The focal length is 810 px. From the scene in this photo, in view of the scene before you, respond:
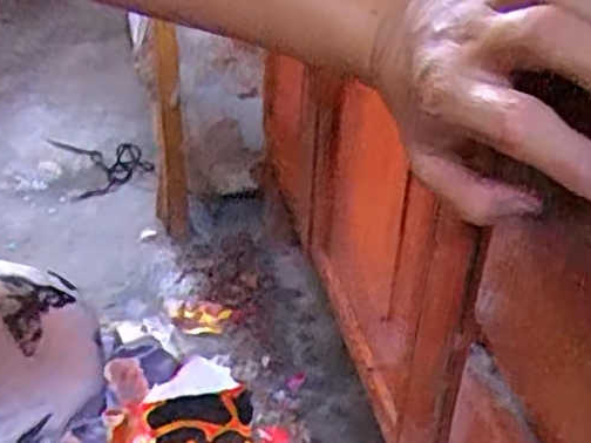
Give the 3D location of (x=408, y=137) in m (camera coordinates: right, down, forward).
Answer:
(0.052, -0.039, 0.370)

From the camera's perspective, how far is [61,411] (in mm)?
465

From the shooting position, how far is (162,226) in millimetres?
1123

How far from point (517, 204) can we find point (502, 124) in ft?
0.17

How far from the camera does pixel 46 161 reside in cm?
126.2

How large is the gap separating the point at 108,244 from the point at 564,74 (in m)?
0.91

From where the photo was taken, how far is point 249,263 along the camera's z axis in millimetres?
1071

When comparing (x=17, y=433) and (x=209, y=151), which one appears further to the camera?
(x=209, y=151)

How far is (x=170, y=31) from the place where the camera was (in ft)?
3.15

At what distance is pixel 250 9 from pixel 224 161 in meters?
0.64

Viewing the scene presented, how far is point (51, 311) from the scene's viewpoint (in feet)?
1.48

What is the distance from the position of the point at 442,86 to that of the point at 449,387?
23.8 centimetres

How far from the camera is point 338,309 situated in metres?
0.69

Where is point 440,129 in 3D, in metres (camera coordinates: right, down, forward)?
(0.061, -0.039, 0.337)

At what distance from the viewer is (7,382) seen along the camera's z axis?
43.5cm

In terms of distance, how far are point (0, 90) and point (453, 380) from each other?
47.80 inches

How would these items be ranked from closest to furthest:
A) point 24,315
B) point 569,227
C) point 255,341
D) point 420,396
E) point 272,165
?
point 569,227, point 24,315, point 420,396, point 255,341, point 272,165

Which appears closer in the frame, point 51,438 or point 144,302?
point 51,438

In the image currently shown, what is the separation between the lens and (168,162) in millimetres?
1088

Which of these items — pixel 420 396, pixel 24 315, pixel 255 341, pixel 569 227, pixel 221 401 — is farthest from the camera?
pixel 255 341

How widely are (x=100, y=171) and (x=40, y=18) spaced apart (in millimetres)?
444

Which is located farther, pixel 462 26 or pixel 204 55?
pixel 204 55

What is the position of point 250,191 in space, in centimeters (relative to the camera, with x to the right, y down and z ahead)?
(-6.0, -4.0, 106.8)
